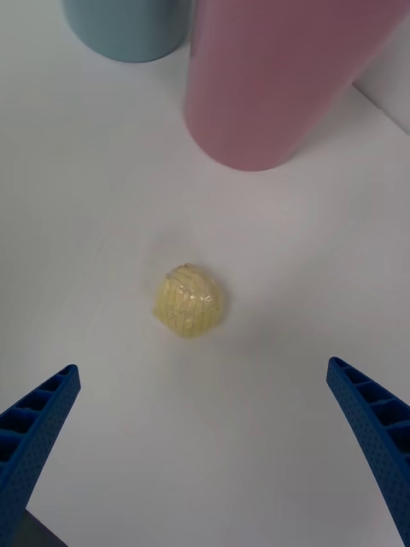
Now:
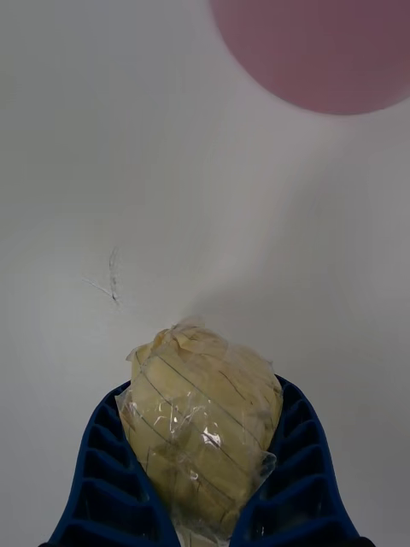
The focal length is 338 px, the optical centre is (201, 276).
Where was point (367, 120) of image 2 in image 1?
[262, 175]
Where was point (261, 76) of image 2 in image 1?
[210, 152]
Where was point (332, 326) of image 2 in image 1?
[247, 271]
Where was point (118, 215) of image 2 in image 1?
[139, 213]
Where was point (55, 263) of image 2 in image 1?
[107, 234]
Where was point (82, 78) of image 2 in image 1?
[124, 149]
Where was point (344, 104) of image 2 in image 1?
[250, 167]
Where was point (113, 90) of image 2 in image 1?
[139, 155]
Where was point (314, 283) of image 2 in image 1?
[237, 250]
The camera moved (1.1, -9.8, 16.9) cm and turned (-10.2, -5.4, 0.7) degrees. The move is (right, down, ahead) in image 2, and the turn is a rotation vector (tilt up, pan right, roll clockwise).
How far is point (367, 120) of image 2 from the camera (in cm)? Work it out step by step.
Same point in image 1: (262, 175)
Lens distortion: small
Corrected for the turn = (262, 175) rotated by (10.2, 5.4, -0.7) degrees = (300, 101)
Disparity in x = 300 - 367 = -67 px
Pixels from centre = 300 - 201 = 99 px
Depth = (focal length · move right - pixels from centre · move ahead) / disparity = (338 · 1.1 - 99 · 16.9) / (-67) = (371.8 - 1673.1) / (-67) = -1301.3 / (-67) = 19.4 cm
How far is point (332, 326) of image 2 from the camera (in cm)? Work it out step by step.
Same point in image 1: (247, 271)
Lens distortion: small
Corrected for the turn = (247, 271) rotated by (10.2, 5.4, -0.7) degrees = (281, 209)
Disparity in y = 209 - 326 = -117 px
Pixels from centre = 209 - 276 = -67 px
Depth = (focal length · move down - pixels from centre · move ahead) / disparity = (338 · (-9.8) - (-67) · 16.9) / (-117) = (-3312.4 - (-1132.3)) / (-117) = -2180.1 / (-117) = 18.6 cm
